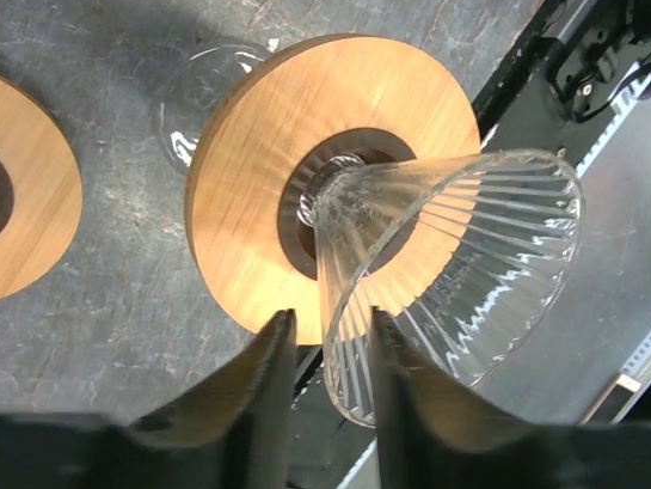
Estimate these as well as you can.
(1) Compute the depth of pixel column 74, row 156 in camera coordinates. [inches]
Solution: Its depth is about 10 inches.
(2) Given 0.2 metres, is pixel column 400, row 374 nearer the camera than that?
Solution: yes
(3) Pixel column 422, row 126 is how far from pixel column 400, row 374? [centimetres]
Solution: The distance is about 12 centimetres.
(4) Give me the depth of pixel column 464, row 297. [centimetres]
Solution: It's roughly 18 centimetres from the lens.
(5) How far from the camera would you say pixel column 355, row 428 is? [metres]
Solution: 0.48 metres.
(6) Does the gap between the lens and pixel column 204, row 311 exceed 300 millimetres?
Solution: yes
